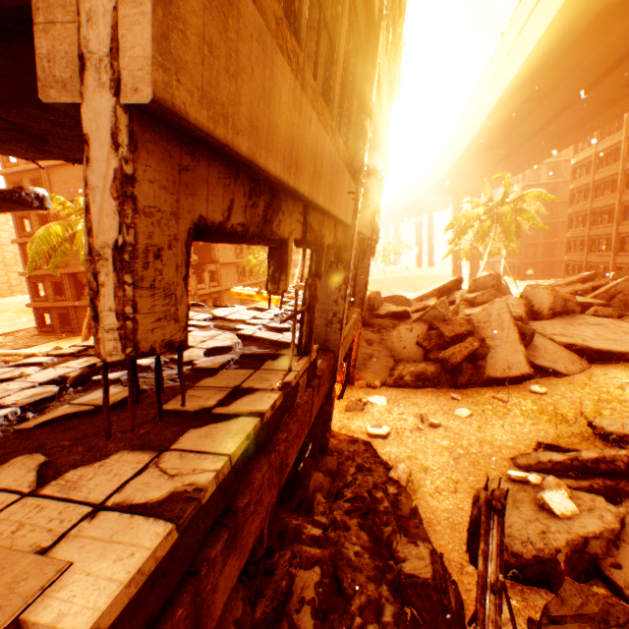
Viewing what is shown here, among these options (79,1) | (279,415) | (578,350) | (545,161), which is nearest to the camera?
(79,1)

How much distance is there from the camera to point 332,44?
11.5 feet

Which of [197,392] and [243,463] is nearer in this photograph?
[243,463]

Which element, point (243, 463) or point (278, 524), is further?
point (278, 524)

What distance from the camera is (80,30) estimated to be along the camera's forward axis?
100 cm

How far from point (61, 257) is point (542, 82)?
116 feet

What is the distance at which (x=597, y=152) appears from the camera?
3506 centimetres

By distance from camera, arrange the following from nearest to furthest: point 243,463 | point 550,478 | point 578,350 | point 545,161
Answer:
1. point 243,463
2. point 550,478
3. point 578,350
4. point 545,161

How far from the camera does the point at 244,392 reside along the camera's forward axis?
134 inches

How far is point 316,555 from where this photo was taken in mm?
4043

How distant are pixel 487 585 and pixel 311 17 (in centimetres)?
777

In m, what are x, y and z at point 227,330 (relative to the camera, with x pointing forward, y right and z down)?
(6.99, -1.93, 0.36)

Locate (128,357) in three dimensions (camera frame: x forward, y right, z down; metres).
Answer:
(1.20, -0.71, 0.16)

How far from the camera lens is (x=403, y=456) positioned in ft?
23.0

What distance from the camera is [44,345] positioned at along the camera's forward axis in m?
27.5

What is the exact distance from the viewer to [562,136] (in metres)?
32.5

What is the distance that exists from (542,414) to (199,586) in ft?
32.6

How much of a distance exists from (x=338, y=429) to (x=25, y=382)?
6.39 m

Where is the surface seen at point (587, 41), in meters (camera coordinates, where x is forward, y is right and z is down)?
(17.88, 15.50, -15.50)

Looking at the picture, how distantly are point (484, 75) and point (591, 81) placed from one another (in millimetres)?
7071

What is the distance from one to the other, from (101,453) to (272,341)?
398cm

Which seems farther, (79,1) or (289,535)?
(289,535)

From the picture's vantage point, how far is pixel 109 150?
3.44 feet
